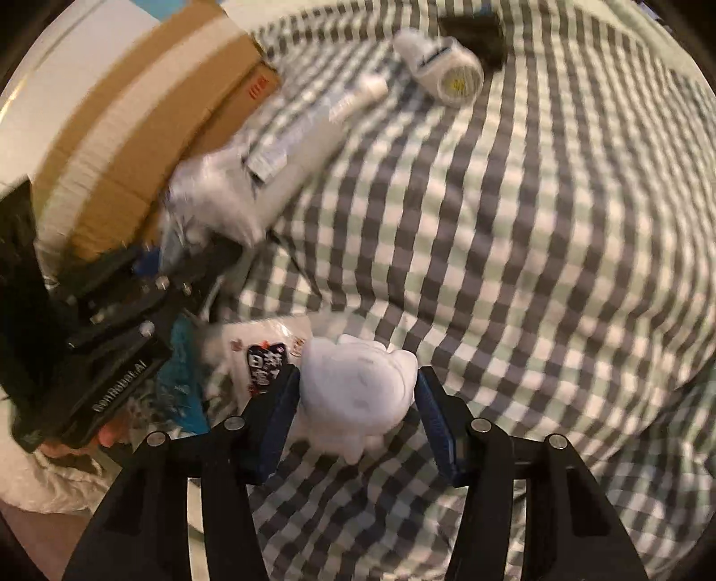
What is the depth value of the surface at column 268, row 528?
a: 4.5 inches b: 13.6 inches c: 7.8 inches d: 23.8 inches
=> a
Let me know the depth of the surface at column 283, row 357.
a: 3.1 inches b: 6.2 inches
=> b
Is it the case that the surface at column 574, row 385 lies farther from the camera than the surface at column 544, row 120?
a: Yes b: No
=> b
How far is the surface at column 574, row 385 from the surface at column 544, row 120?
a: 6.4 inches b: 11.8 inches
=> a
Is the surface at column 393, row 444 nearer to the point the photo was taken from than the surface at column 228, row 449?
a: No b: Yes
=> a
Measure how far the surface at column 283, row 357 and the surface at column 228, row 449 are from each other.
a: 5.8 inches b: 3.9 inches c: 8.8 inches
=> b
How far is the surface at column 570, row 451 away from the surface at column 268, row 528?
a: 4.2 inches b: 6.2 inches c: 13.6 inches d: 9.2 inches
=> b
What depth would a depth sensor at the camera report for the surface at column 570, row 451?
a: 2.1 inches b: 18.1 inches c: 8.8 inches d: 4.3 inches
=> a
